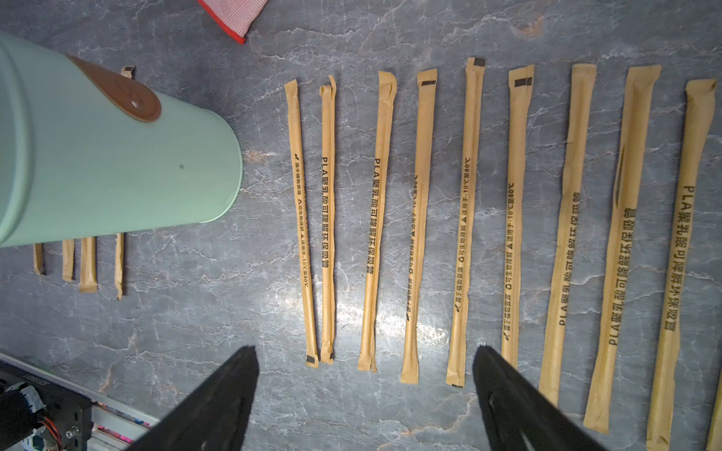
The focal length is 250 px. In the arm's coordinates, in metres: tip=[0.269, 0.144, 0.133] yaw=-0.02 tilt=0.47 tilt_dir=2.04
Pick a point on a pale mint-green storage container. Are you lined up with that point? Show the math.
Pale mint-green storage container: pixel (99, 173)
Where the gripper would land: (397, 275)
Gap right in the image ≈ -0.150 m
Gap up in the image ≈ 0.071 m
Image right, in the arm's axes = (cos(yaw), sin(yaw)) = (cos(-0.02), sin(-0.02)) = (1.000, -0.020)
Image up, in the arm's axes = (-sin(yaw), cos(yaw)) = (0.020, 1.000)
Move = gap right × image right + gap up × image up = -0.150 × (1.000, -0.020) + 0.071 × (0.020, 1.000) = (-0.149, 0.074) m
New position = tip + move = (0.269, 0.144) + (-0.149, 0.074) = (0.120, 0.218) m
Distance to move = √((-0.149)² + 0.074²) = 0.166 m
Lined up (within 0.02 m)? 0.166 ≥ 0.02, so no
